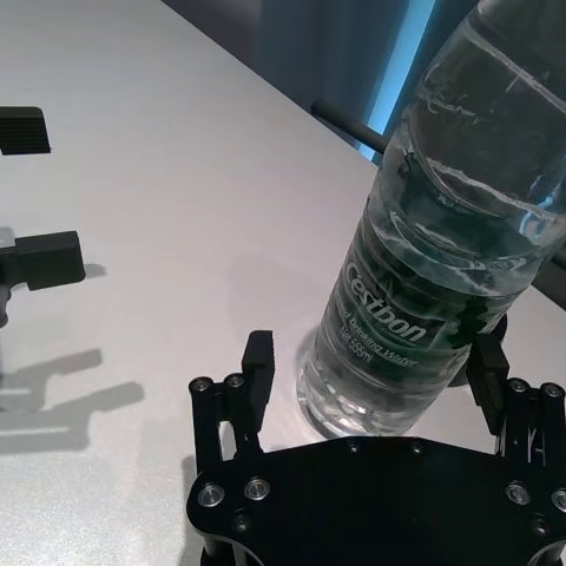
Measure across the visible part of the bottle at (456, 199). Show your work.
Real size ≈ 5.6 cm
Edges: (382, 162), (556, 249)
Apparent size = sqrt((556 - 382)^2 + (249 - 162)^2) = 195 px
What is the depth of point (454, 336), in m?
0.15
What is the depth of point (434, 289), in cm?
13.9
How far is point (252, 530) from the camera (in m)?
0.09
